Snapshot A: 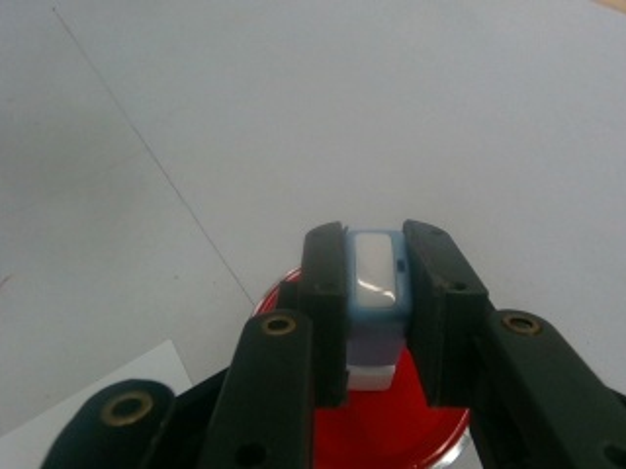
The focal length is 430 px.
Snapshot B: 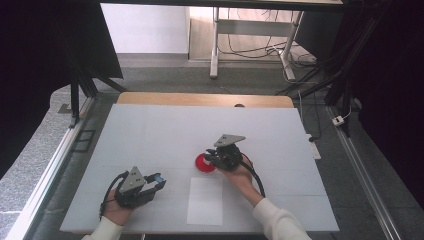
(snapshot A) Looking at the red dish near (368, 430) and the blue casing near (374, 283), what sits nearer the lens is the blue casing.
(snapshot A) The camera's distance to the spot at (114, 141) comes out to 231 mm.
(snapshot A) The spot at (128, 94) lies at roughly 255 mm from the camera.
